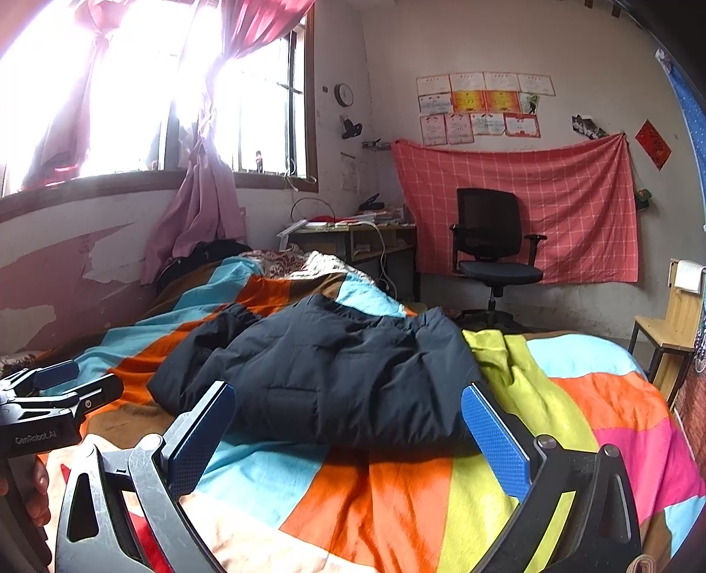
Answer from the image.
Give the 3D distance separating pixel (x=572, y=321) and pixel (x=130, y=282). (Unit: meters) About 2.58 meters
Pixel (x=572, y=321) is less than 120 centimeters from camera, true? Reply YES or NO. NO
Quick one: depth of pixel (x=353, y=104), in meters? About 1.68 meters
